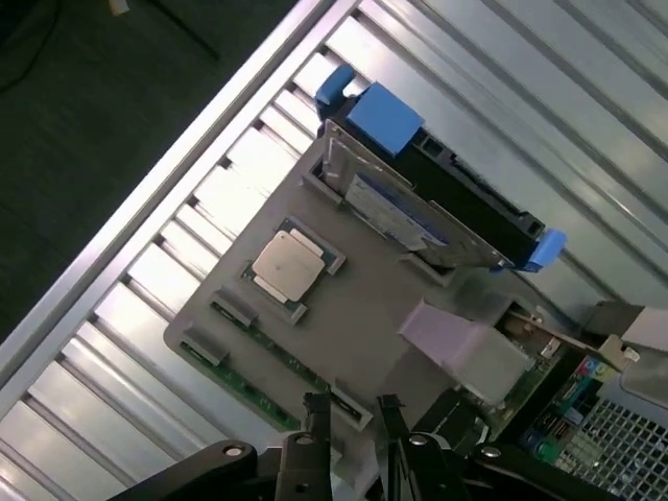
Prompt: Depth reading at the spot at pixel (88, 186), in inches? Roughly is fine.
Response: 45 inches.

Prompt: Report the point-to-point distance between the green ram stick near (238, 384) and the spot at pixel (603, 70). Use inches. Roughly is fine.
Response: 15 inches.

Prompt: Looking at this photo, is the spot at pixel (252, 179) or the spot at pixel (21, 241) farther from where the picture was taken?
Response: The spot at pixel (21, 241).

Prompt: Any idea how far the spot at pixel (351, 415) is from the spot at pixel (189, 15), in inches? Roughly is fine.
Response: 49 inches.

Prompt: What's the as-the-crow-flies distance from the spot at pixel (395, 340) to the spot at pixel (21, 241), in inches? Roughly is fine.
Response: 48 inches.

